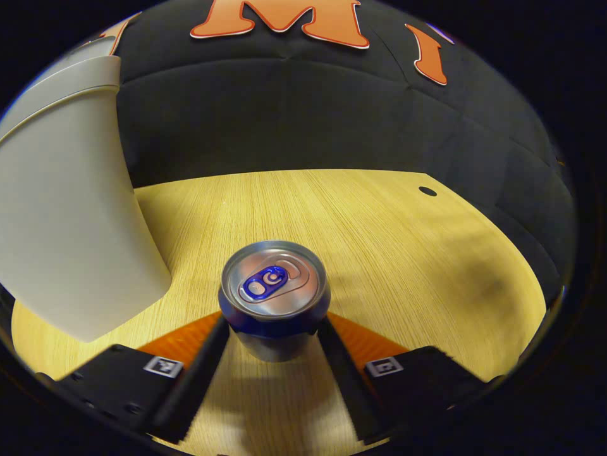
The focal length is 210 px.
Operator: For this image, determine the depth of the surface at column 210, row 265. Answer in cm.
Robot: Close to 23.0 cm.
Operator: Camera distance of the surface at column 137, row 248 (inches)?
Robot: About 5.5 in from the camera.
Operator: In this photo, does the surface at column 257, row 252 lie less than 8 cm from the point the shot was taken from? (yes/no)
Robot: no
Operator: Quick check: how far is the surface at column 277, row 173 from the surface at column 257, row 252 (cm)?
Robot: My estimate is 37.5 cm.
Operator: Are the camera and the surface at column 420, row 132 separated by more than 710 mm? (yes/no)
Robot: no
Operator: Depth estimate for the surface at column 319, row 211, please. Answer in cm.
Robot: I'd say 34.0 cm.
